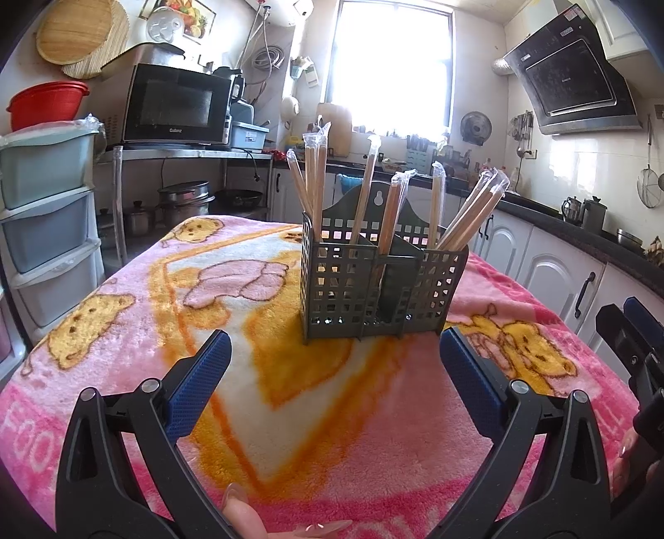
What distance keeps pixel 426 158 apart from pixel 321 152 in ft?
6.675

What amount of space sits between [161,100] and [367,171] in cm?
74.1

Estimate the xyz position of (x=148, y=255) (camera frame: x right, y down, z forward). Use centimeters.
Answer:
(-34.5, -1.7, 39.4)

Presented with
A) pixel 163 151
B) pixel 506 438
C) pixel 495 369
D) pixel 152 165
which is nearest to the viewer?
pixel 506 438

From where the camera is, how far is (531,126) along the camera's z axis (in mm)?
1256

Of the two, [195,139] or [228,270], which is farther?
[195,139]

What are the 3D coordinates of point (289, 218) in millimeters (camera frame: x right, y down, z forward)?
(-283, -308, 1692)

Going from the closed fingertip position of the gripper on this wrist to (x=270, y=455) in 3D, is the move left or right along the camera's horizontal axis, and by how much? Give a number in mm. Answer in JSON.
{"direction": "left", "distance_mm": 41}

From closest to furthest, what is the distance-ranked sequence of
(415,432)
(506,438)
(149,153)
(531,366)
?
(506,438), (415,432), (531,366), (149,153)

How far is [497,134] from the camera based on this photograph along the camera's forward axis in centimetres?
164.9

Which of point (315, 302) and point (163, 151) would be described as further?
point (163, 151)

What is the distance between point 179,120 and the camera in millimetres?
624

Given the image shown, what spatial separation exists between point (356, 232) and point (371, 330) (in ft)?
0.359

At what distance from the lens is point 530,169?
4.391 ft

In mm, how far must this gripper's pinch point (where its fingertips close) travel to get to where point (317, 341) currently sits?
135

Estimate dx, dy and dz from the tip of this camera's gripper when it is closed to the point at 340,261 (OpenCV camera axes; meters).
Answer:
(0.008, -0.037, 0.100)

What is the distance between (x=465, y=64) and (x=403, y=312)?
2.490 meters

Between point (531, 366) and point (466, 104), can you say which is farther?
point (466, 104)

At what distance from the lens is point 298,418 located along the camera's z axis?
0.166 meters

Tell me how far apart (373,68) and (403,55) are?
329mm

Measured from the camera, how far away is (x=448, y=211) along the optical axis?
1.495 meters

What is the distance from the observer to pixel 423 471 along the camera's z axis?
0.125 metres

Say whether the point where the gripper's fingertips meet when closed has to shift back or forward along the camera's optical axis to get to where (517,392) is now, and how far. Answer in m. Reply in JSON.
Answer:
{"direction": "back", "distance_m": 0.073}

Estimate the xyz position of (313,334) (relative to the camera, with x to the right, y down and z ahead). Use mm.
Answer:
(-19, 72, 257)

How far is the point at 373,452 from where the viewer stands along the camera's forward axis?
0.466 feet

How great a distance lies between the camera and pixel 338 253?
0.741 feet

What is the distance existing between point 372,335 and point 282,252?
0.878ft
